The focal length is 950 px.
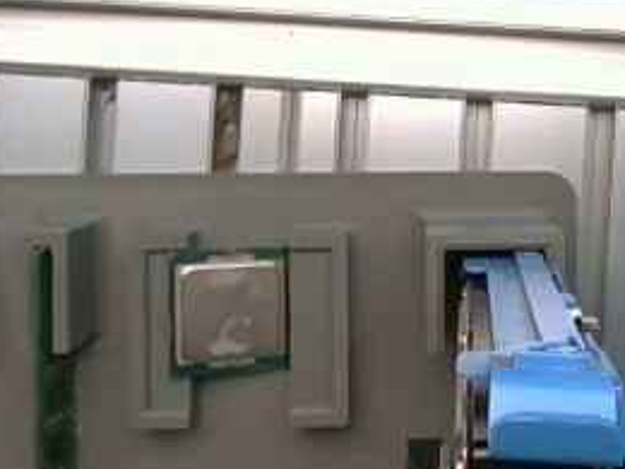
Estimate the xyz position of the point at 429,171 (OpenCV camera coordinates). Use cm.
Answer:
(3.7, -2.0, 29.8)

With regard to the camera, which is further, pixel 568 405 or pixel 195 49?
pixel 195 49

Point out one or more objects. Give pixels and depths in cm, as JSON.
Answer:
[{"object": "processor chip", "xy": [227, 309], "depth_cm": 30.0}, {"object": "disk", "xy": [556, 448], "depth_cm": 12.1}, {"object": "grey tray", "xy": [8, 210], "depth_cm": 31.5}]

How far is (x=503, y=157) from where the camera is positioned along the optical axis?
0.985 ft

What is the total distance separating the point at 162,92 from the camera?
31.3 cm

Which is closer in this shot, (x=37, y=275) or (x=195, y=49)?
(x=37, y=275)

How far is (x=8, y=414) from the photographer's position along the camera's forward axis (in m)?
0.32

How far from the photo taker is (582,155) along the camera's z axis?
29.7cm

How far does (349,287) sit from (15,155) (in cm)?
11.5

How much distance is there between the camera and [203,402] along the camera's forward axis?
1.025 ft

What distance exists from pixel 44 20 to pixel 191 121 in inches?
2.24

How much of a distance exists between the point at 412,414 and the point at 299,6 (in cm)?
13.3

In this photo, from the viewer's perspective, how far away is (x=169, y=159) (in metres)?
0.31

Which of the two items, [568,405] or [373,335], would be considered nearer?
[568,405]

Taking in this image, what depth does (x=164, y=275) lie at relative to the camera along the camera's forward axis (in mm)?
301

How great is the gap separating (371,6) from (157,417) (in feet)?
0.46

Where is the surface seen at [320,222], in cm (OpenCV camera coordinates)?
(0.3, -0.4, 30.0)

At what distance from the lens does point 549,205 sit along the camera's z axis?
29.3cm
